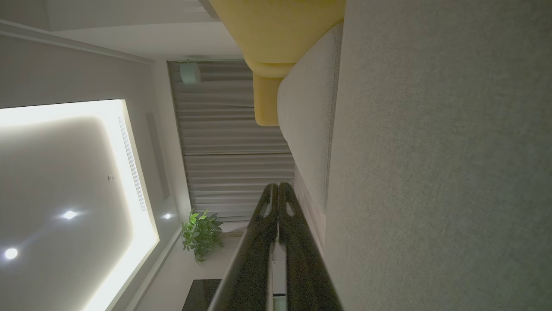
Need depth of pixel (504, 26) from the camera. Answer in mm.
I'd say 101mm.
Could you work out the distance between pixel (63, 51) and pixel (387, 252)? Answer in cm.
Roughly 293cm in a straight line.
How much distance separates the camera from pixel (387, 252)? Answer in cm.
Approximately 21cm.
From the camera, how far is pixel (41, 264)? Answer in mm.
Close to 1618mm.
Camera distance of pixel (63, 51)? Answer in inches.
The camera is 73in from pixel (63, 51).
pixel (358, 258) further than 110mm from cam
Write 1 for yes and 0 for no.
1
